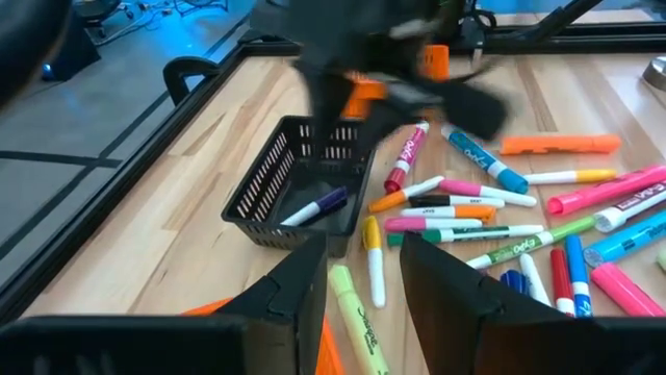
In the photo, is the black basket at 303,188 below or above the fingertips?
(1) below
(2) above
(2) above

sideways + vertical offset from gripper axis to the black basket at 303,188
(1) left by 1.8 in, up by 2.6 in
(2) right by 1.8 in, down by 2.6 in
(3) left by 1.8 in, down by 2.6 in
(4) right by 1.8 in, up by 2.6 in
(3) left by 1.8 in, down by 2.6 in

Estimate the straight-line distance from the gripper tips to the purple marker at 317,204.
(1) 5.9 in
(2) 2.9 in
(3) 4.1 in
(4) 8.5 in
(4) 8.5 in

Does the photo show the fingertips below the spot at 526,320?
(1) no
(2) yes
(1) no

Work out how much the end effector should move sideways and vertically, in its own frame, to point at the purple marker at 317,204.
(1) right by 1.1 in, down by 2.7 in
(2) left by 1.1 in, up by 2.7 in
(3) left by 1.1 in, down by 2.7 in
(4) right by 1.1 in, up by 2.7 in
(3) left by 1.1 in, down by 2.7 in

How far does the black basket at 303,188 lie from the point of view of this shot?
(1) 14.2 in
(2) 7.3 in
(1) 14.2 in

